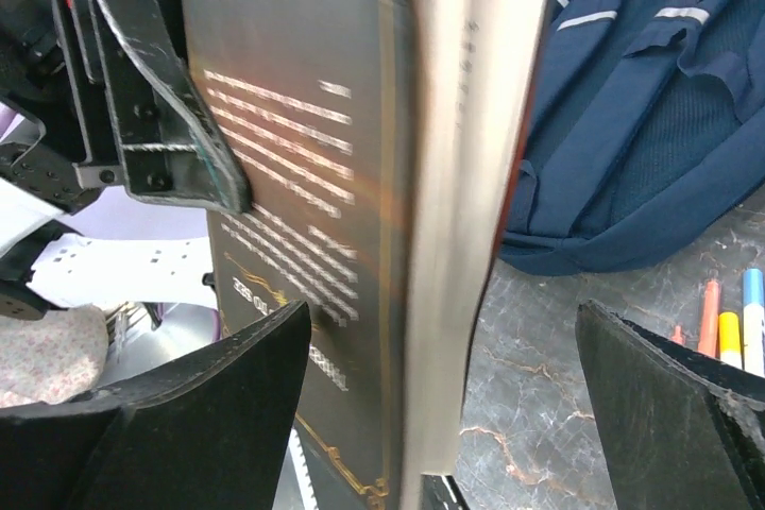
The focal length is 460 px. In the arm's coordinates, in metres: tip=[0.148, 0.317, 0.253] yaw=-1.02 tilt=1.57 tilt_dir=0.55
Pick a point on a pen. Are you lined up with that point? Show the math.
Pen: pixel (755, 312)
Spot straight below the gripper: (443, 308)
Offset right in the image ≈ 0.131 m
Offset up in the image ≈ 0.092 m
Image right, in the arm's axes = (cos(yaw), sin(yaw)) = (cos(-1.02), sin(-1.02)) = (0.523, -0.852)
Image up, in the arm's axes = (-sin(yaw), cos(yaw)) = (0.852, 0.523)
Move = offset right × image right + offset up × image up = 0.131 × (0.523, -0.852) + 0.092 × (0.852, 0.523) = (0.147, -0.063) m
New position = tip + move = (0.148, 0.317) + (0.147, -0.063) = (0.295, 0.254) m
Length of the move = √(0.147² + (-0.063)²) = 0.160 m
Lined up (within 0.02 m)? 0.160 ≥ 0.02, so no
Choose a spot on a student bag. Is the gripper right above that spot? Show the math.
Student bag: pixel (690, 89)
Spot straight below the gripper: (443, 308)
Offset right in the image ≈ 0.141 m
Offset up in the image ≈ 0.242 m
Image right, in the arm's axes = (cos(yaw), sin(yaw)) = (cos(-1.02), sin(-1.02)) = (0.523, -0.852)
Image up, in the arm's axes = (-sin(yaw), cos(yaw)) = (0.852, 0.523)
Move = offset right × image right + offset up × image up = 0.141 × (0.523, -0.852) + 0.242 × (0.852, 0.523) = (0.280, 0.006) m
New position = tip + move = (0.148, 0.317) + (0.280, 0.006) = (0.428, 0.323) m
Length of the move = √(0.280² + 0.006²) = 0.280 m
Lined up (within 0.02 m)? 0.280 ≥ 0.02, so no
